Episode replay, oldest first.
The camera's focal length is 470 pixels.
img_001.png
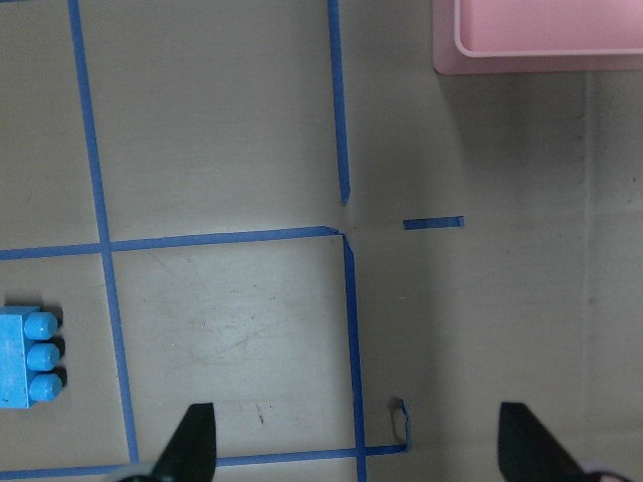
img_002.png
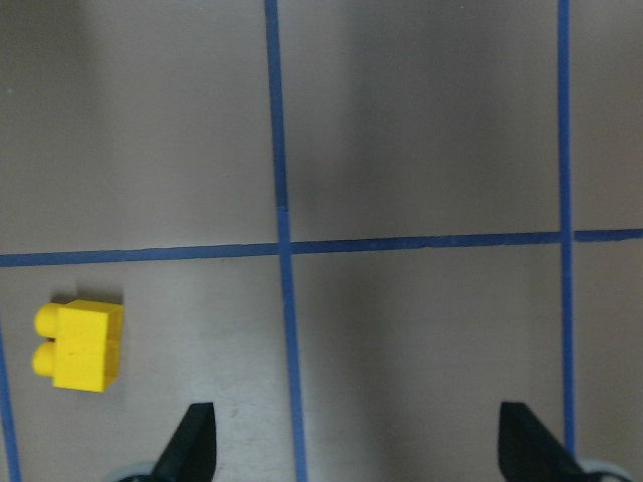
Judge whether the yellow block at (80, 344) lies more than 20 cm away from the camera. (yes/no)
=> Yes
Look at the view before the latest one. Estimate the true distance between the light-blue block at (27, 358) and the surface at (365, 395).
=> 33.5 cm
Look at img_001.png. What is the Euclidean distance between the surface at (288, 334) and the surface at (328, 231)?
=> 11.3 cm
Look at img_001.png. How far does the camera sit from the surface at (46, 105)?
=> 44.4 cm
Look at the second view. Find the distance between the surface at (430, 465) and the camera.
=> 39.6 cm
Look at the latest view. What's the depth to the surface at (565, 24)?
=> 37.0 cm
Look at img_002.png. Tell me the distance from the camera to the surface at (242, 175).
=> 37.0 cm
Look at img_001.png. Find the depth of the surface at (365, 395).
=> 48.7 cm
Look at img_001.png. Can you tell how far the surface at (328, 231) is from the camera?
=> 46.3 cm
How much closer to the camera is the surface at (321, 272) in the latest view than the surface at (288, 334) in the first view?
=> 10.0 cm
